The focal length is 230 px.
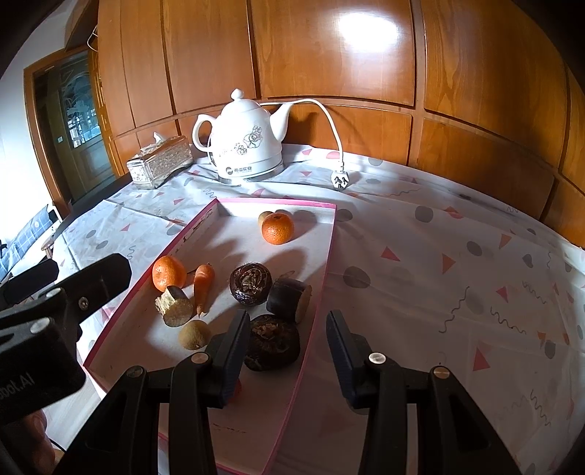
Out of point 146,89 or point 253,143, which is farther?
point 146,89

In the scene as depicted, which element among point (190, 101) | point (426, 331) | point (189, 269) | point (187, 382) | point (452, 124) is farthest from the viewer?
point (190, 101)

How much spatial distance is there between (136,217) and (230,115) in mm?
284

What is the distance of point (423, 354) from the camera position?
0.518 ft

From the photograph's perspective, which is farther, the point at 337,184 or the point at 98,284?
the point at 337,184

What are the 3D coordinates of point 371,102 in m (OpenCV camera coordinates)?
(0.176, -0.317, 0.366)

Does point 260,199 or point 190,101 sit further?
point 190,101

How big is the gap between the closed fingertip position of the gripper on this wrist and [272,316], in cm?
5.2

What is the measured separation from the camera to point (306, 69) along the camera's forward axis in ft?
1.224

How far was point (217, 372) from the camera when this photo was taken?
2.78 inches

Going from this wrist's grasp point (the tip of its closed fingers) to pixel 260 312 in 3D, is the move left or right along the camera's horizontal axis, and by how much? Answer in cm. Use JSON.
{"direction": "left", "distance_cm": 2.5}

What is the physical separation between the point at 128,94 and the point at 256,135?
2.952ft

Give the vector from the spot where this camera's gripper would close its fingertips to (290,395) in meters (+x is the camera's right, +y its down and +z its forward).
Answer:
(0.001, 0.069, 0.016)

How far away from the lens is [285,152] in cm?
50.4

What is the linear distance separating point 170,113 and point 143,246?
63.1 centimetres

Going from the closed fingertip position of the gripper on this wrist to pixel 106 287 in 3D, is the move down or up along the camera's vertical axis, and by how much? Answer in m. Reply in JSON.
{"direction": "up", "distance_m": 0.022}

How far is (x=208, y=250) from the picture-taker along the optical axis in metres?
0.279

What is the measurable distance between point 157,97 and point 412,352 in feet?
3.346

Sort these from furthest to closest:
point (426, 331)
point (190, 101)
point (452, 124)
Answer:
point (190, 101) → point (452, 124) → point (426, 331)

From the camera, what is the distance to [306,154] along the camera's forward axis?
0.472m

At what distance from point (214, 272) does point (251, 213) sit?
11.6 centimetres

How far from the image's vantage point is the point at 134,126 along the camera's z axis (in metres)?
0.766

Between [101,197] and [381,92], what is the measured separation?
869 mm

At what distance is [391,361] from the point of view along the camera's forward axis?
0.072 metres

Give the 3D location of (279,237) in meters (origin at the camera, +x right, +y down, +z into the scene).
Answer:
(-0.009, -0.020, 0.266)

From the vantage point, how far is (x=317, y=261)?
0.818 ft

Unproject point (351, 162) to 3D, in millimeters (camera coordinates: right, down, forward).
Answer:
(136, -196, 437)
